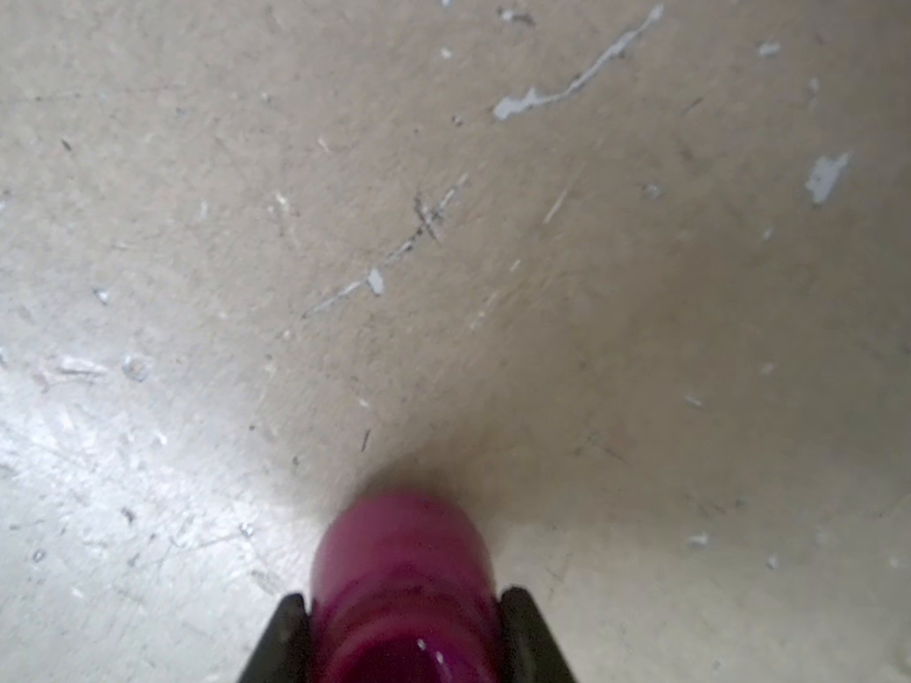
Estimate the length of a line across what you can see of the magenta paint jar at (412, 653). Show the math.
True span ~ 2.5 cm
Edges: (313, 653), (498, 653)
Span in pixels = 498 - 313 = 185 px
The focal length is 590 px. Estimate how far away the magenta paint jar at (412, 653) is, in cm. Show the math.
Depth = focal length * true span / span in pixels = 590 * 2.5 / 185 = 8.0 cm
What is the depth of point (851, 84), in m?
0.098
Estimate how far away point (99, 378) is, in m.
0.105
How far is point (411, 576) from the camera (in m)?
0.082
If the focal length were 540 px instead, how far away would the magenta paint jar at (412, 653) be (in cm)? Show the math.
Depth = focal length * true span / span in pixels = 540 * 2.5 / 185 = 7.3 cm
